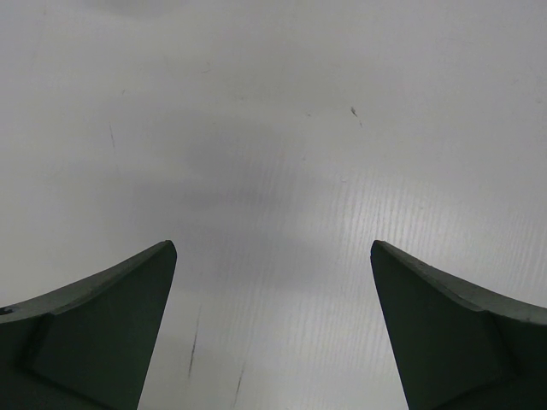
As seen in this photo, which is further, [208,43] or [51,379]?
[208,43]

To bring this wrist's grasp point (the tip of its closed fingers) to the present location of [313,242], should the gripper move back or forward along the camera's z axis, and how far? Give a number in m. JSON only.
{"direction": "forward", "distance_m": 0.103}

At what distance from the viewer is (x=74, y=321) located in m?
0.077

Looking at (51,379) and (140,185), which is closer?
(51,379)

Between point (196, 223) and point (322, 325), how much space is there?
0.127 metres

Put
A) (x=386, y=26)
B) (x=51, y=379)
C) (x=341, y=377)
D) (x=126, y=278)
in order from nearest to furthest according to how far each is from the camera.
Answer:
(x=51, y=379) → (x=126, y=278) → (x=386, y=26) → (x=341, y=377)

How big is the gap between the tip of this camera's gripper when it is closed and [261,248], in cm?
10.7

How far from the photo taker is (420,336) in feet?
0.322

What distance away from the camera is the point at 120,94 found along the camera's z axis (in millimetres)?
256

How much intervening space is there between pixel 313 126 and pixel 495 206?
0.489ft

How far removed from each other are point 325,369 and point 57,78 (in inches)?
12.34

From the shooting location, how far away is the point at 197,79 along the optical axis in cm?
25.1

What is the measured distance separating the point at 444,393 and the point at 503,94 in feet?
0.784

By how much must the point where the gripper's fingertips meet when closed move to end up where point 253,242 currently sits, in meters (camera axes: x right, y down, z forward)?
(-0.008, 0.004, 0.107)

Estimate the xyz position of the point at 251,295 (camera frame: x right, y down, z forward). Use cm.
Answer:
(-1.1, 6.3, 26.0)

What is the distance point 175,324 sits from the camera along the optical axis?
0.879 ft

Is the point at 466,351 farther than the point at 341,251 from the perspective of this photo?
No

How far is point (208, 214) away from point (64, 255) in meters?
0.126

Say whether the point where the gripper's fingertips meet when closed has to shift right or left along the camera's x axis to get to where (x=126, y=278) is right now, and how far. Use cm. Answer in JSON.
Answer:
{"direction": "left", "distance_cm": 4.1}

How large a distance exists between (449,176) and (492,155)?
3.5cm

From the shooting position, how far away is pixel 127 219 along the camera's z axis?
26.3cm

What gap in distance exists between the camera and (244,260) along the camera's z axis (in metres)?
0.258

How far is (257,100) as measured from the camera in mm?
248

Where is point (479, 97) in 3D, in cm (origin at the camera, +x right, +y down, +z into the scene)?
(15.7, -8.6, 23.5)

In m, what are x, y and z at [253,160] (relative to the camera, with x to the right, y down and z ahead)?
(-0.010, -0.041, 0.251)

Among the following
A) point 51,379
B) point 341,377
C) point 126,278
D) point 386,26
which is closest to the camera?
point 51,379

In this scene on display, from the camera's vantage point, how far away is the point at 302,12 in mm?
241
